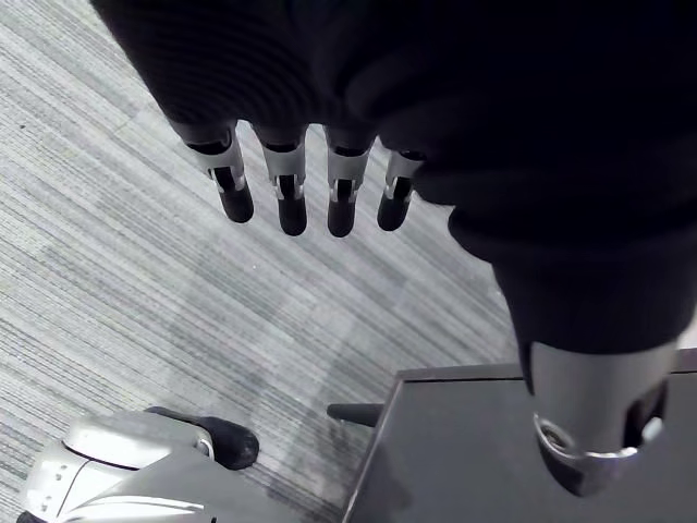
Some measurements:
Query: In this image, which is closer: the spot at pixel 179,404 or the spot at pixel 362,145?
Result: the spot at pixel 362,145
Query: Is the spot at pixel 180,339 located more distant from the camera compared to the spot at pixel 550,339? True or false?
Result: true
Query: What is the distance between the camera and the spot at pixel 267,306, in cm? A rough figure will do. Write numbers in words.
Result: sixty-one centimetres
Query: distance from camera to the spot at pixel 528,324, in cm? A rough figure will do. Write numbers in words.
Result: six centimetres
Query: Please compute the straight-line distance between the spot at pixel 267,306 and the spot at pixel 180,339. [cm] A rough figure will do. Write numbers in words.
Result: fifteen centimetres
